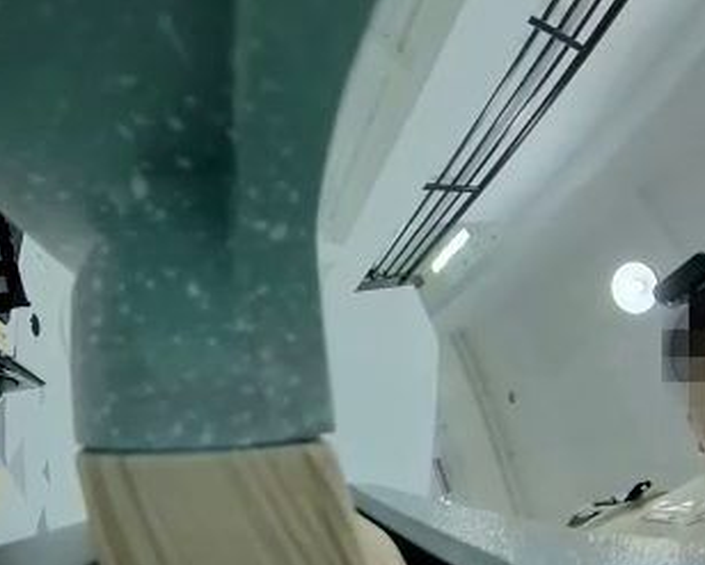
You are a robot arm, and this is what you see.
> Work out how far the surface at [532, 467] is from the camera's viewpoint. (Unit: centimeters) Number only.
496.0
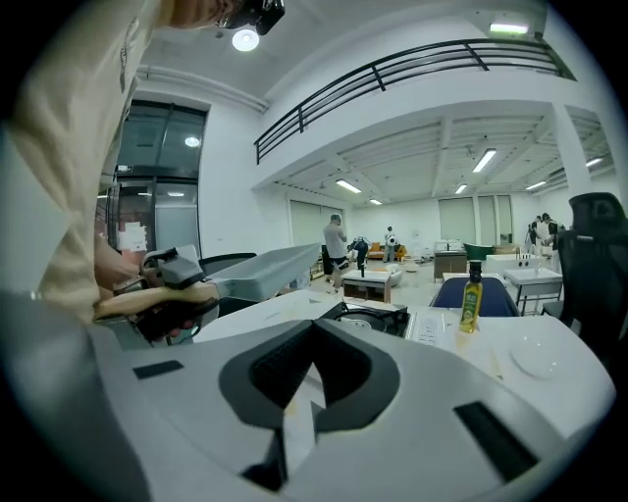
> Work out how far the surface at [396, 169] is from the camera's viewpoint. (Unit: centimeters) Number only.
303.5
